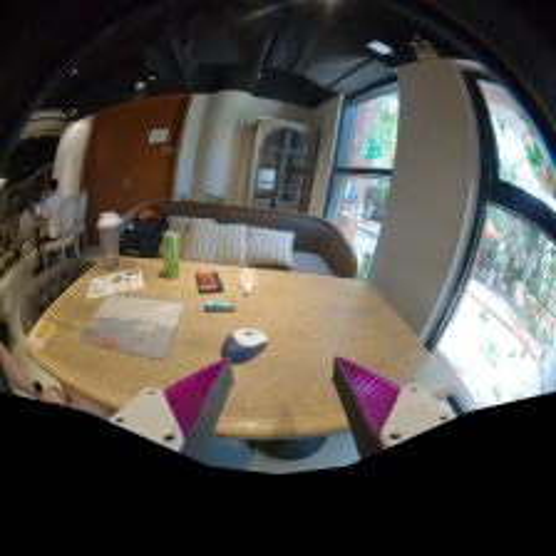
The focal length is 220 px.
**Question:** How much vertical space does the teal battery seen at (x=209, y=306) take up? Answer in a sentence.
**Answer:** I'd say 1.9 centimetres.

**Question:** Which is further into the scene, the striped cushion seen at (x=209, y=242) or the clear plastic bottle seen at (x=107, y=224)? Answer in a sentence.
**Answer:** The striped cushion sits farther back.

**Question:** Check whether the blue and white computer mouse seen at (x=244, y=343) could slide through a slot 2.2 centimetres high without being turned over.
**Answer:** No

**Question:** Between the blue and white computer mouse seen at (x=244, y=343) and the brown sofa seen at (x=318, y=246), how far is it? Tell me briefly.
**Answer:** 140.9 centimetres or so.

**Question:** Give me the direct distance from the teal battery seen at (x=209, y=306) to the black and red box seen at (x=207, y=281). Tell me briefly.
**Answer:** Roughly 14.2 centimetres.

